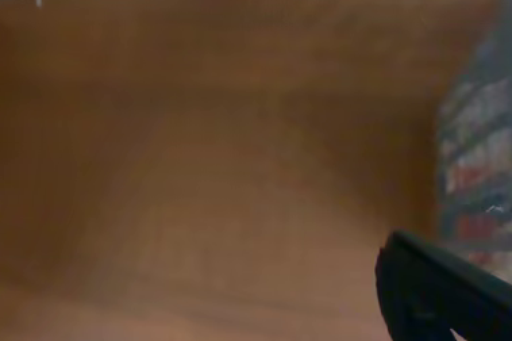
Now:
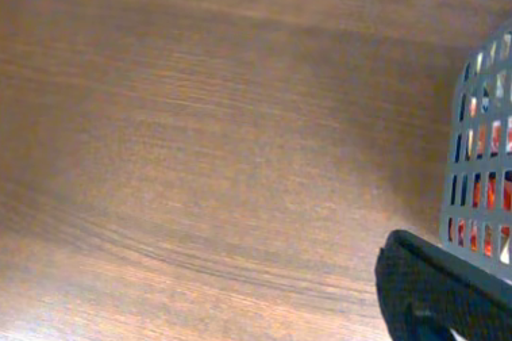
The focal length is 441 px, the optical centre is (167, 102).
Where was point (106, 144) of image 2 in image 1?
[127, 207]
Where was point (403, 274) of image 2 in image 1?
on the gripper
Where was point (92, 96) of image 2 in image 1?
[113, 166]
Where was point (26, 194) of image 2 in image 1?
[58, 257]
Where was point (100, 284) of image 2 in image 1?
[127, 339]
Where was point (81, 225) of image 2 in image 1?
[108, 283]
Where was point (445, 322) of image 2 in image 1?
on the gripper
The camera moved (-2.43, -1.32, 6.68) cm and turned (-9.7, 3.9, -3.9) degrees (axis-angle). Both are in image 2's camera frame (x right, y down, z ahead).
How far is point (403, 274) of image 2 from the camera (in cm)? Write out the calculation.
In image 1: it moves with the camera, so can't triangulate
Estimated depth ≈ 8.4 cm
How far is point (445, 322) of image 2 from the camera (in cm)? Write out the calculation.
In image 1: it moves with the camera, so can't triangulate
Estimated depth ≈ 7.4 cm
